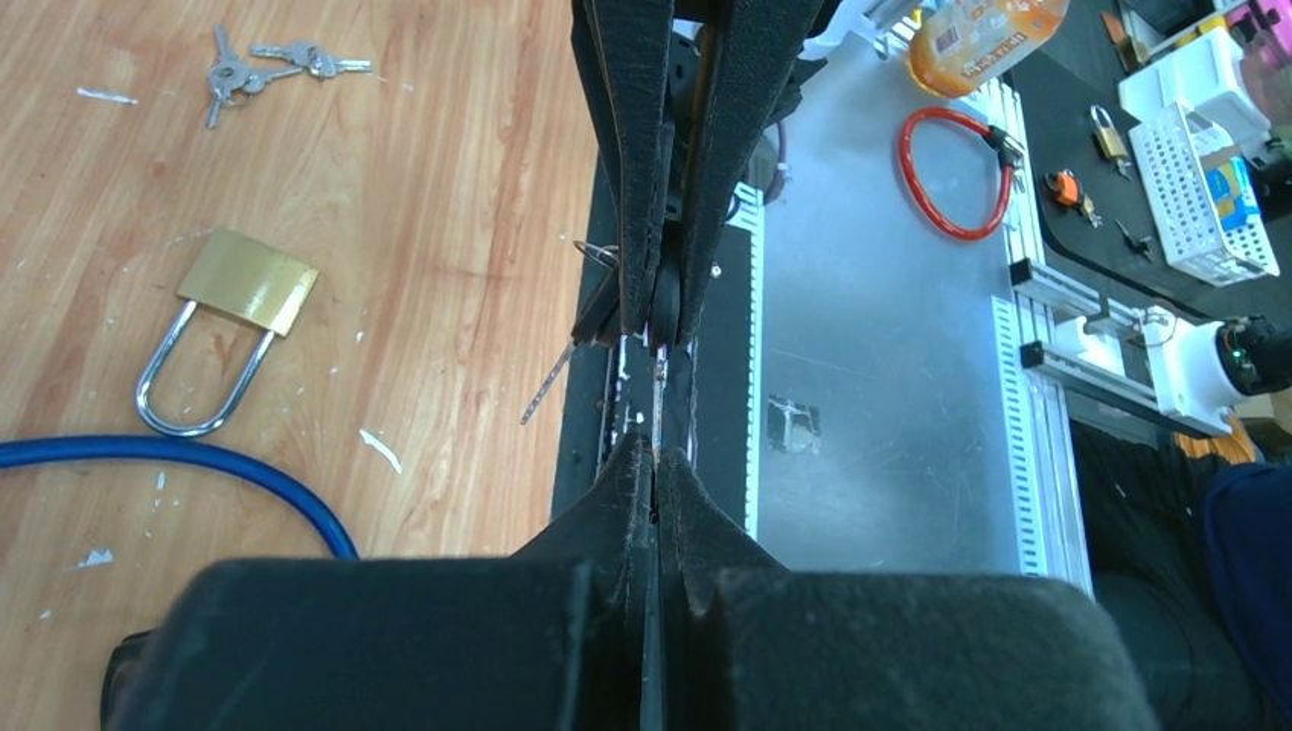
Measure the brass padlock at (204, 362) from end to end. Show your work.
Real size ≈ 11.4 cm
Edges: (167, 434), (267, 246)
Size in pixels = √((267 - 167)² + (434 - 246)²) = 213 px
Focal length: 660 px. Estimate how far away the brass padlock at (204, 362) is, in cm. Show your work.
Depth = focal length · real size / size in pixels = 660 · 11.4 / 213 = 35.3 cm
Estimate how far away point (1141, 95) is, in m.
3.208
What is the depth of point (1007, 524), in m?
0.668
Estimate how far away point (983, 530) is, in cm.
64.6
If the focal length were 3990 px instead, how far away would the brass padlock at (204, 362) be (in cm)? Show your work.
Depth = focal length · real size / size in pixels = 3990 · 11.4 / 213 = 213.5 cm
